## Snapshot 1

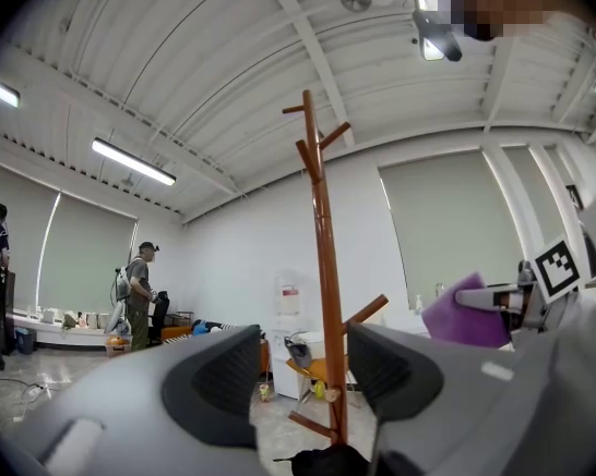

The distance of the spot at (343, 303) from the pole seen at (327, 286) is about 4.9 ft.
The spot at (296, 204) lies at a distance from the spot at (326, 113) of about 3.7 ft.
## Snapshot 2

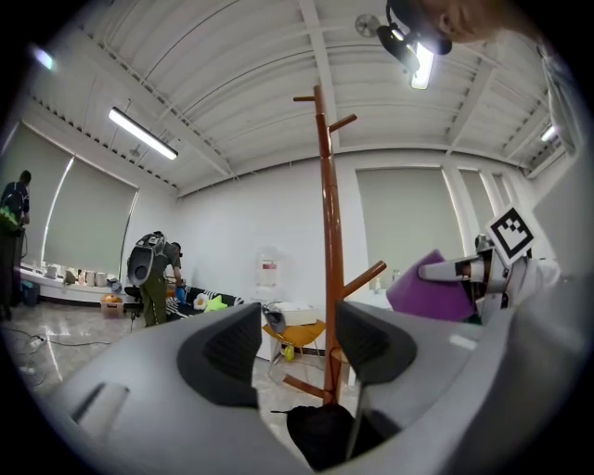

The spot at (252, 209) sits 6.9 ft from the camera.
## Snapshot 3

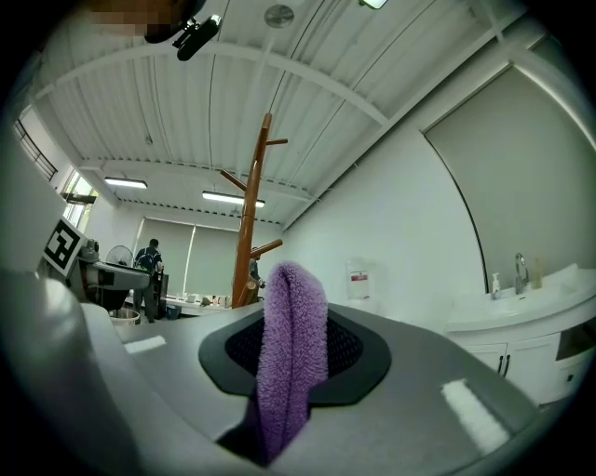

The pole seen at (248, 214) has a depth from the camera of 1.0 ft.
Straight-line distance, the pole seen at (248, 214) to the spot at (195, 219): 13.6 ft.
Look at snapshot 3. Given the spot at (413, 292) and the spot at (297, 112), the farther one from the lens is the spot at (297, 112).
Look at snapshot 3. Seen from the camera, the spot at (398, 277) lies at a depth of 4.0 ft.
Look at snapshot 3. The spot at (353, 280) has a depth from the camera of 4.7 ft.
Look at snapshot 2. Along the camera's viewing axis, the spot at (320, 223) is 5.8 ft out.
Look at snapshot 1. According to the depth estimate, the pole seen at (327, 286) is 0.9 ft from the camera.
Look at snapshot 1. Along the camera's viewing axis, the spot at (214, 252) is 8.8 ft out.
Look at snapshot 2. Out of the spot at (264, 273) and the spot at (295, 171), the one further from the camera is the spot at (295, 171).
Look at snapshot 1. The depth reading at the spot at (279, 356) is 4.5 ft.
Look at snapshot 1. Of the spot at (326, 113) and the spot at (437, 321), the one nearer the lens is the spot at (437, 321).
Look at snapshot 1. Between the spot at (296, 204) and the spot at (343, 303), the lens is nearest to the spot at (343, 303).
